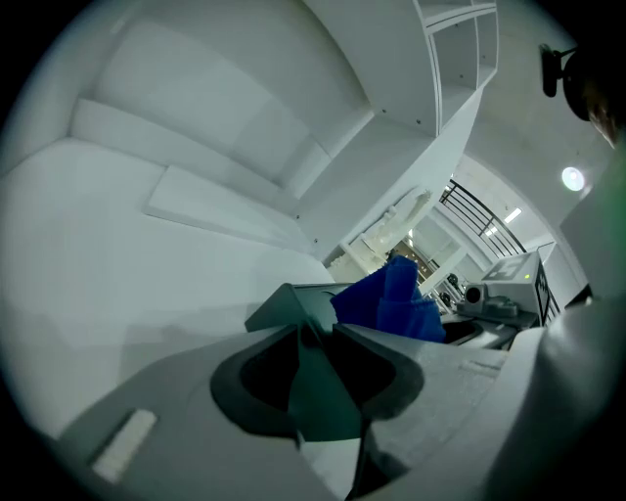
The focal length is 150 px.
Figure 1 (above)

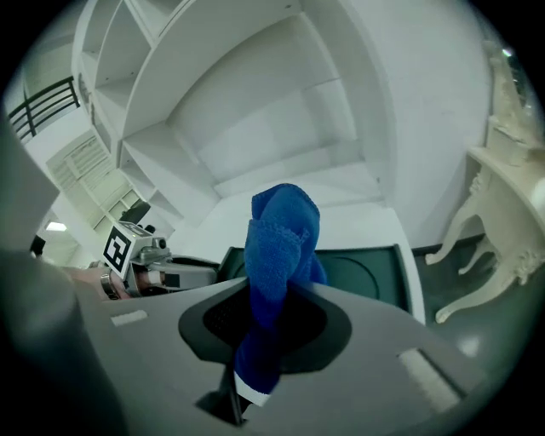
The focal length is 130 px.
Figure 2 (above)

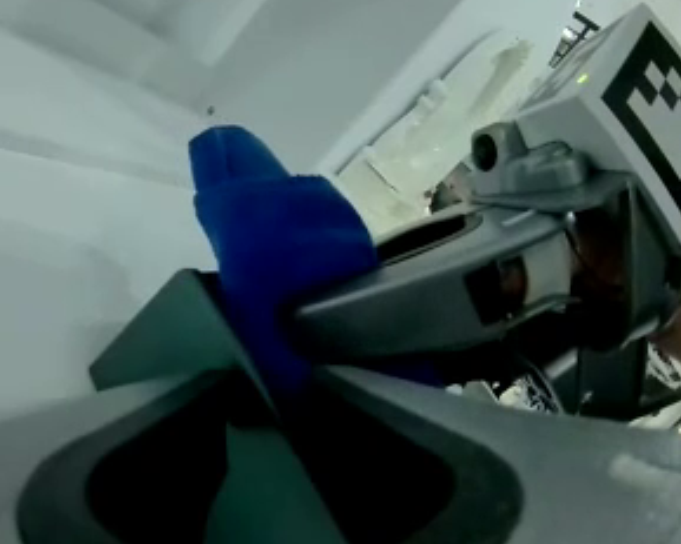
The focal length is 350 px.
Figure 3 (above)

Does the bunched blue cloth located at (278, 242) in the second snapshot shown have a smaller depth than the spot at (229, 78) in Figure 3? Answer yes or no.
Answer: yes
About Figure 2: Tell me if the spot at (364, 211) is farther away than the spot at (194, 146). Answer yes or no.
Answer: no
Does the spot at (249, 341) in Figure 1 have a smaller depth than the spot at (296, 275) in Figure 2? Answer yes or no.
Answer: yes
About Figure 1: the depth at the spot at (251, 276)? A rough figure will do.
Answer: roughly 21 centimeters
